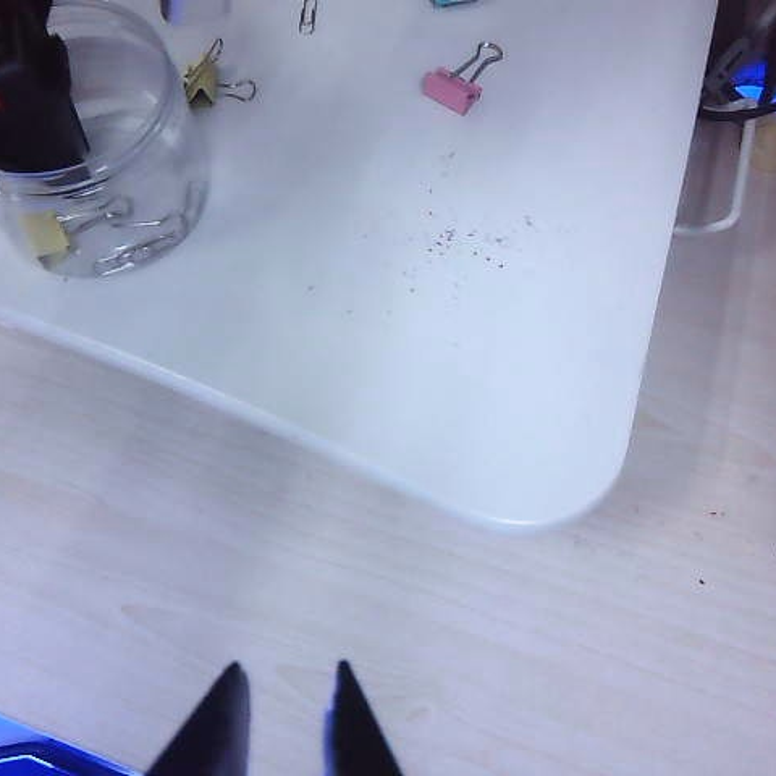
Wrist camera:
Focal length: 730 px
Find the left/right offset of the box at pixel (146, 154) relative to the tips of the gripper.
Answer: 9.1 centimeters left
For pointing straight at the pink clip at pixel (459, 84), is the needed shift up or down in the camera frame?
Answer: up
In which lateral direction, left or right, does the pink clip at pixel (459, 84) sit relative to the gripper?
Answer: right
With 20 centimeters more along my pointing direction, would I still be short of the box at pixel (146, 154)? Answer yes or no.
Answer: yes
